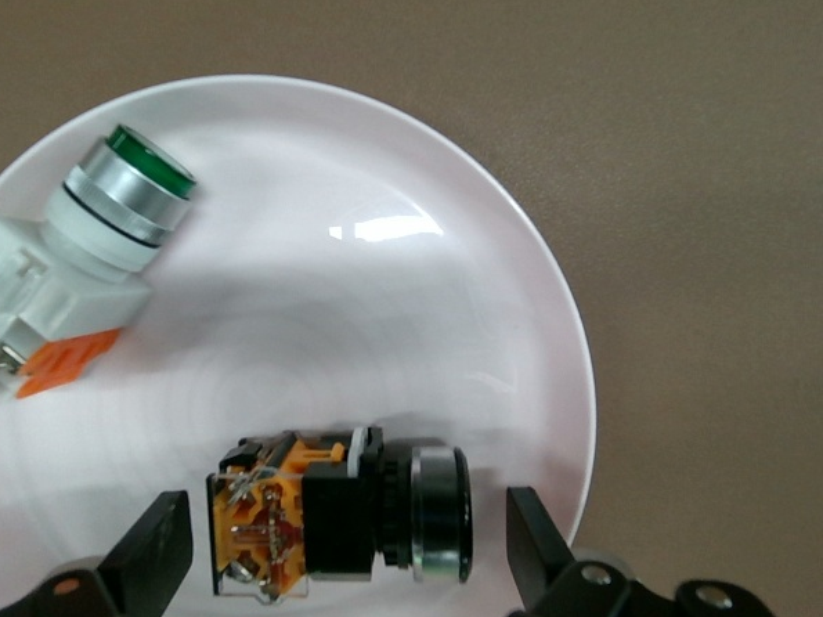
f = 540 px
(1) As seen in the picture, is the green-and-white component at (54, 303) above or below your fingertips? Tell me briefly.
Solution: The green-and-white component at (54, 303) appears above the fingertips in the picture.
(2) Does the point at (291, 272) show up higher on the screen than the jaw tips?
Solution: Yes.
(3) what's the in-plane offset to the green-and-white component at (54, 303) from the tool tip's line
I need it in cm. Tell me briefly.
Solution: The move is 6.6 centimeters left and 6.4 centimeters up.
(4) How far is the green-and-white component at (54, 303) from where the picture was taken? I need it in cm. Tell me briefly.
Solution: Estimated at 12.3 centimeters.
